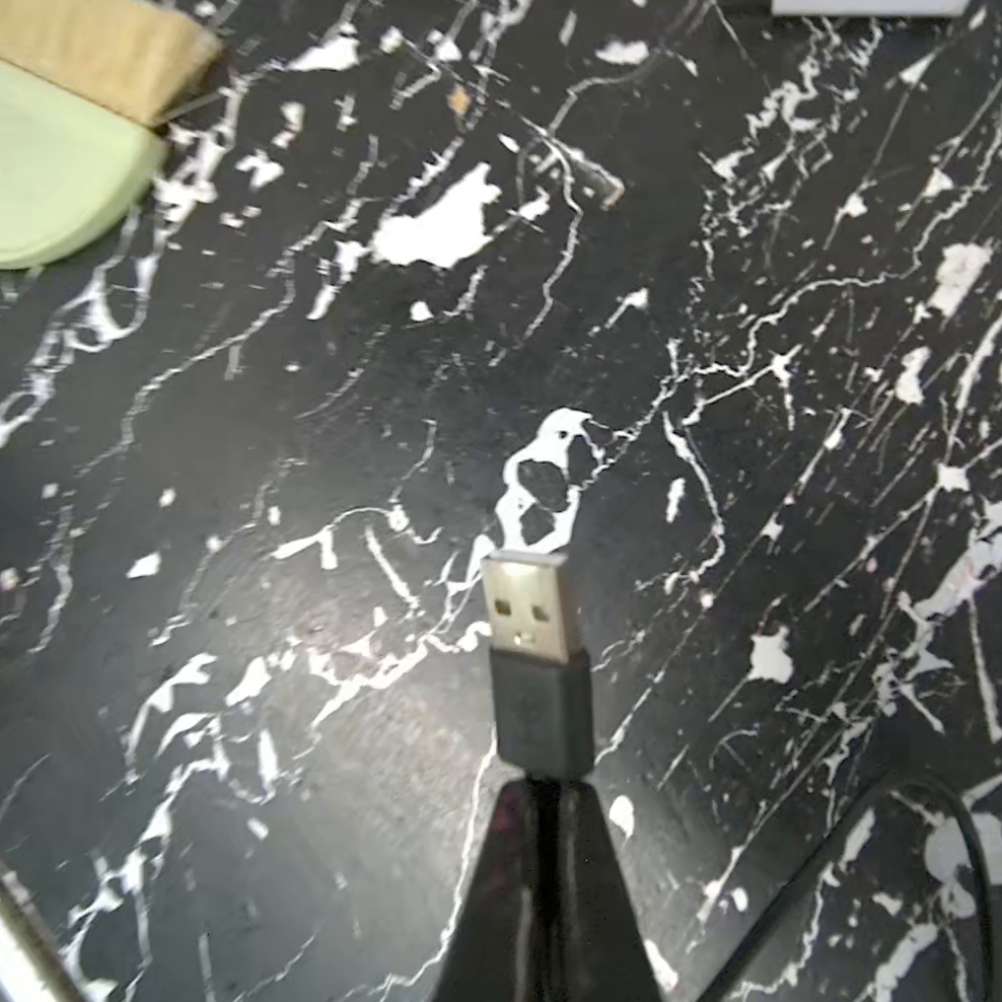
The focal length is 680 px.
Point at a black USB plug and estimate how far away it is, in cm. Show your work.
Pixel: (541, 676)
Endpoints: (530, 553), (548, 778)
Size in the image = √((548 − 530)² + (778 − 553)²) = 226 px
Actual size ≈ 2.7 cm
Depth = focal length × actual size / size in the image = 680 × 2.7 / 226 = 8.1 cm
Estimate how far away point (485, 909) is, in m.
0.069
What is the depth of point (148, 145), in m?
0.225
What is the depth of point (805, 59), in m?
0.197
